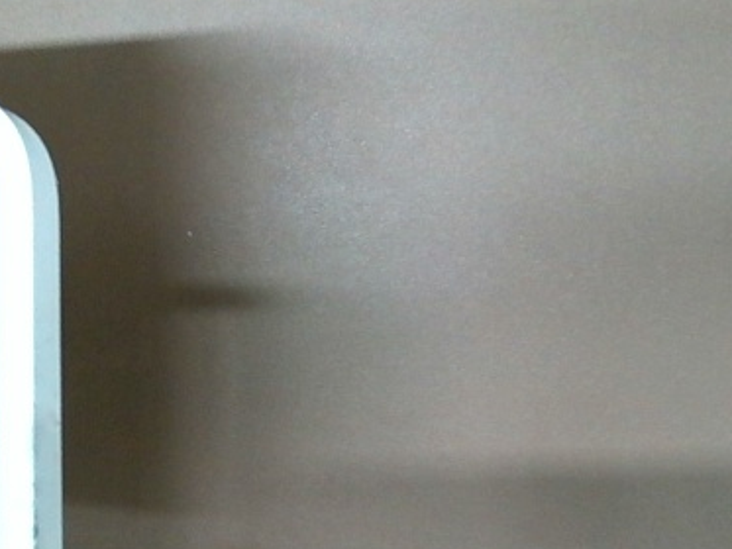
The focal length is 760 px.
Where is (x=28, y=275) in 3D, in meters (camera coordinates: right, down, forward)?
(-0.058, 0.000, 0.127)

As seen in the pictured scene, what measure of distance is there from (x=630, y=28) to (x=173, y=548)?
9.55 inches

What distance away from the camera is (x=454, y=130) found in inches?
10.58

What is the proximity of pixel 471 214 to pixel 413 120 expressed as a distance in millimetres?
39

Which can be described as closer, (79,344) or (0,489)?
(0,489)

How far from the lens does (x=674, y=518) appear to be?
0.852 feet

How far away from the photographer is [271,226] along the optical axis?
10.74 inches

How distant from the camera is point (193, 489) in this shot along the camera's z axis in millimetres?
272

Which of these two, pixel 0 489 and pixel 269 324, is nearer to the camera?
pixel 0 489

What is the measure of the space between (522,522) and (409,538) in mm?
40

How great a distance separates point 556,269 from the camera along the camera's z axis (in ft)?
0.869

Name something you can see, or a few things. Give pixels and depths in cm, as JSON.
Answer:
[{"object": "handle", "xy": [28, 428], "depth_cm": 12.5}]

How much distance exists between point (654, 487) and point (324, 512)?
11.3cm

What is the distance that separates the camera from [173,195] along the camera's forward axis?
27.6 centimetres

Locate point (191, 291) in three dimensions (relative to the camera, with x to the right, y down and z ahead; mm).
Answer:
(-64, 6, 274)

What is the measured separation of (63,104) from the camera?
28.0cm

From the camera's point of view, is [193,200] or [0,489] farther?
[193,200]

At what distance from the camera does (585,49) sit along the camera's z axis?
0.266m
